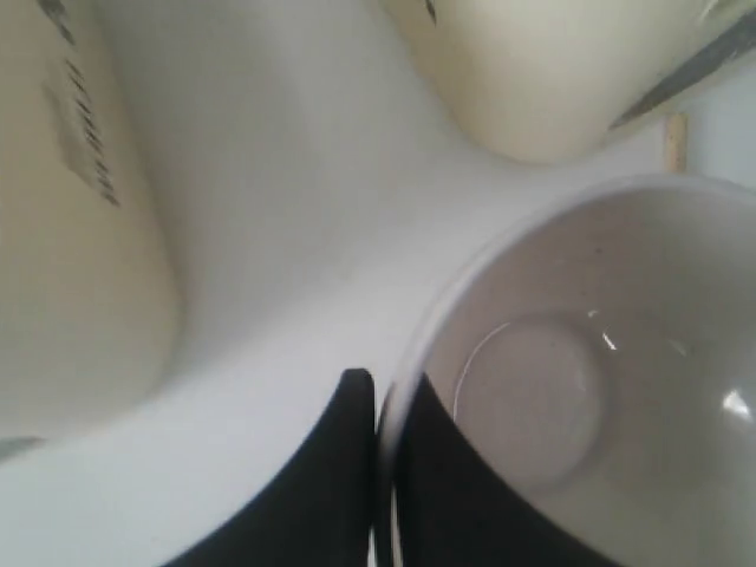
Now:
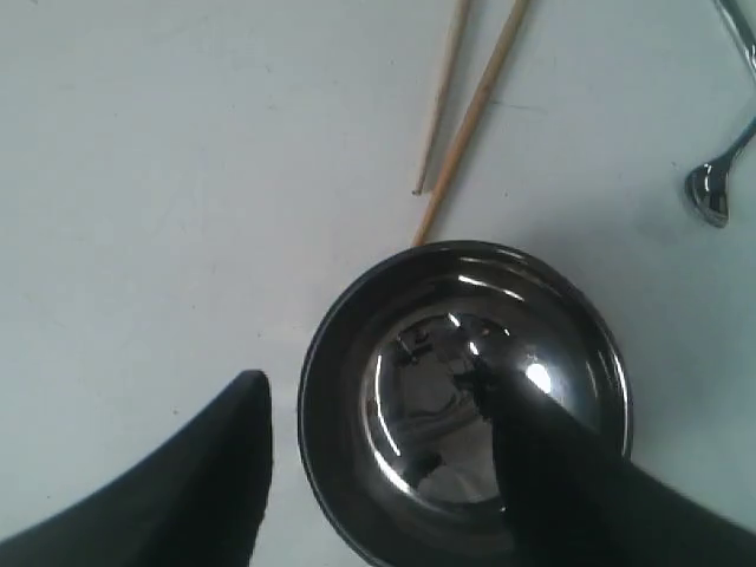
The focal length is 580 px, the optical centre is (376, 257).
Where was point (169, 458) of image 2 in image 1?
on the gripper
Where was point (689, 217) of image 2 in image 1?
out of view
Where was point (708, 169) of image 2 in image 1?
out of view
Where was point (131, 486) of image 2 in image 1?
on the gripper
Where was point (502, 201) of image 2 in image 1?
out of view
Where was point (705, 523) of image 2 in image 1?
on the gripper
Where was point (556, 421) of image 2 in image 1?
on the gripper
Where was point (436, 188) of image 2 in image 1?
out of view
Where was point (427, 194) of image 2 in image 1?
out of view
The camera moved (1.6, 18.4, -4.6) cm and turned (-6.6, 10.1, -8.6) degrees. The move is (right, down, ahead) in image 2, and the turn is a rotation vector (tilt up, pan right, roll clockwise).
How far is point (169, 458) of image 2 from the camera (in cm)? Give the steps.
Match in image 1: it moves with the camera, so can't triangulate
Depth: about 8.3 cm
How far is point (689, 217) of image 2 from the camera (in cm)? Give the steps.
Match in image 1: out of view, so can't triangulate
Depth: about 29.6 cm
